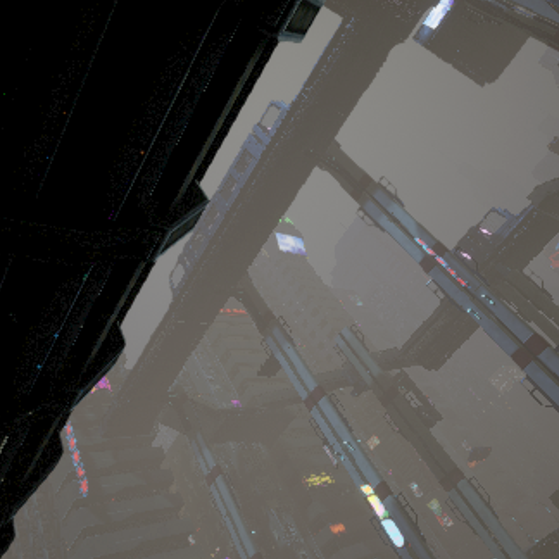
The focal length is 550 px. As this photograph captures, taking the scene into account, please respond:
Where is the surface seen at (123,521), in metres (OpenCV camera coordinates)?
(-15.99, 24.45, 55.15)

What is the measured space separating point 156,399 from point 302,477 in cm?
2411

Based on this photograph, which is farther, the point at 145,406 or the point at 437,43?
the point at 145,406

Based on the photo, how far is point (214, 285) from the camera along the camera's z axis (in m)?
52.1

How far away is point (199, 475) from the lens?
247 feet

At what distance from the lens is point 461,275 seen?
38.7 m

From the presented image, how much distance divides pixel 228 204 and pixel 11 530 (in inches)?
1739

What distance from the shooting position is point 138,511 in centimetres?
5641

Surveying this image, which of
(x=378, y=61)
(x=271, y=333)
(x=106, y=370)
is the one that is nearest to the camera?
(x=106, y=370)

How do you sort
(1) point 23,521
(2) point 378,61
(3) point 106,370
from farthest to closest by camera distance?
(1) point 23,521, (2) point 378,61, (3) point 106,370

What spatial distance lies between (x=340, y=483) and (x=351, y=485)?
3052 mm

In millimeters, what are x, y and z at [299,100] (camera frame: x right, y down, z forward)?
(1364, -14038, 43283)

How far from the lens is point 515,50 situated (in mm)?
50343

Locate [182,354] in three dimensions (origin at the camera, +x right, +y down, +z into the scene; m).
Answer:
(-10.39, 7.78, 57.01)

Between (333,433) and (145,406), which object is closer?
(333,433)

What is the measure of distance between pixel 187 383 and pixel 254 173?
40.8 m

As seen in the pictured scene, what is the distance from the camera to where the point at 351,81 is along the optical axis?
43565 mm

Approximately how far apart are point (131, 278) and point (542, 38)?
40.3 meters

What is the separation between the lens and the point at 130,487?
58251 mm

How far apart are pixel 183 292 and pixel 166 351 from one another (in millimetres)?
7422

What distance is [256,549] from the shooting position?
5004 centimetres

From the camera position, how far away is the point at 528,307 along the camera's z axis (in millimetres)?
45873
